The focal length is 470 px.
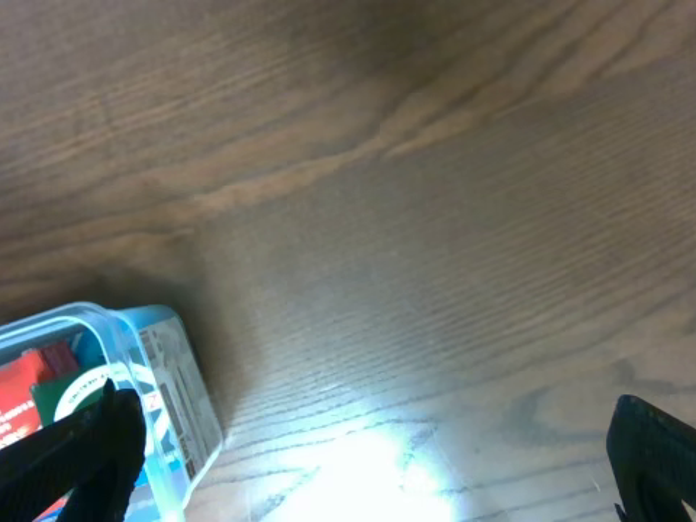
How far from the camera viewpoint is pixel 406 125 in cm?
31.1

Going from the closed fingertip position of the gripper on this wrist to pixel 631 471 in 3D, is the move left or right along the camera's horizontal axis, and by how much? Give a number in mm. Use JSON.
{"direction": "right", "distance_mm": 48}

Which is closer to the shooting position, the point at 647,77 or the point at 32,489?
the point at 32,489

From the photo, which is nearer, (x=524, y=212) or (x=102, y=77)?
(x=524, y=212)

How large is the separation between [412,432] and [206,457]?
13.3cm

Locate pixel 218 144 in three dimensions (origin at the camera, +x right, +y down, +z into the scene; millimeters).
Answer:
(-87, -79, 324)

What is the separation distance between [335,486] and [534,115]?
28.4 centimetres

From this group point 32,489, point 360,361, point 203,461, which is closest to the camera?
point 32,489

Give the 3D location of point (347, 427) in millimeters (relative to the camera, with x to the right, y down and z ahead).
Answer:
(0, 113, 321)

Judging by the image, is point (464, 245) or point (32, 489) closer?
point (32, 489)

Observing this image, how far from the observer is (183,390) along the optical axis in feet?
0.963

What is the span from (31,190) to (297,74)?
0.202 m

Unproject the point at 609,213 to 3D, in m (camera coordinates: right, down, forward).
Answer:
(0.173, -0.031, 0.299)

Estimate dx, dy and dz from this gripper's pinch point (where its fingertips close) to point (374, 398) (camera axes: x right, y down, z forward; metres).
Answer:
(0.013, 0.058, 0.224)

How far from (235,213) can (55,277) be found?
13.5 cm

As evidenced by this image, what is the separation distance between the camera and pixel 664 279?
0.973ft

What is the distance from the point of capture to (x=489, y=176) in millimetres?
306

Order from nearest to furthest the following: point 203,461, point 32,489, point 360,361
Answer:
point 32,489 → point 203,461 → point 360,361

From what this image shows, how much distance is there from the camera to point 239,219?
0.324 metres

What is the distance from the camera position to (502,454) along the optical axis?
0.311 m

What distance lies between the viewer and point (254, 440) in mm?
328

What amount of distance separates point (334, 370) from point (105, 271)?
0.172 m

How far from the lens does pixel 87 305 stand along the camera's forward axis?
251mm

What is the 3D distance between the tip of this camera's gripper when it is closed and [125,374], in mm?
202

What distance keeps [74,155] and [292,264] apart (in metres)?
0.169

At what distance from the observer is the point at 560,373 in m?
0.305

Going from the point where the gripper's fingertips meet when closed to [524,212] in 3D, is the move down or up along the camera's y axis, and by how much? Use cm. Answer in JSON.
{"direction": "up", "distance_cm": 6.7}
